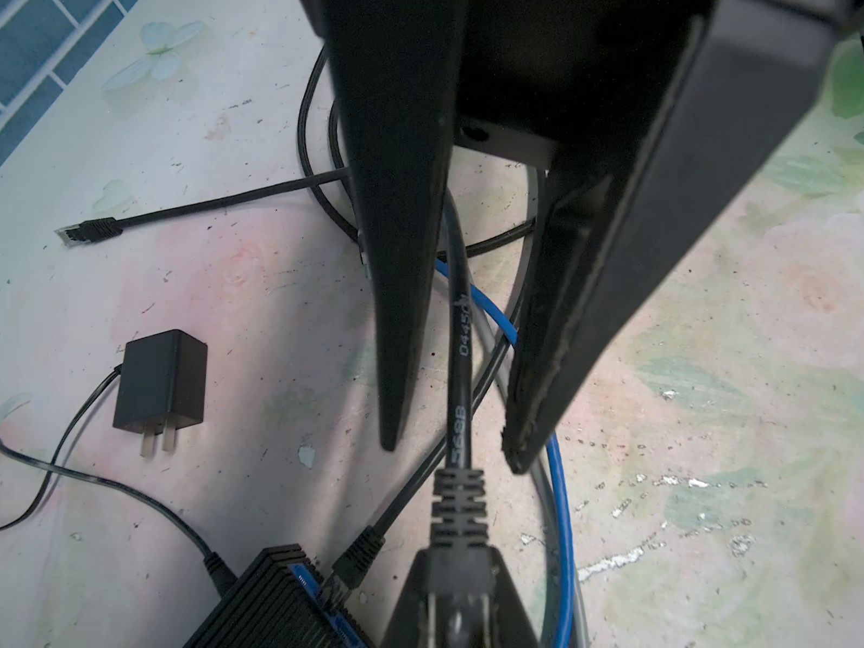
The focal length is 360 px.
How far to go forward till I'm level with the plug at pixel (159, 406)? 106 millimetres
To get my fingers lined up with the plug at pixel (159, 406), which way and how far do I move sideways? 158 millimetres to the left
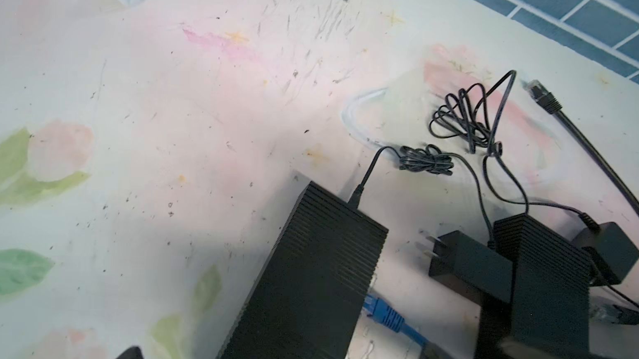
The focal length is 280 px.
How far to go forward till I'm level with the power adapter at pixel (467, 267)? 100 millimetres
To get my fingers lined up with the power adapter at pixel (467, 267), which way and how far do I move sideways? 143 millimetres to the right
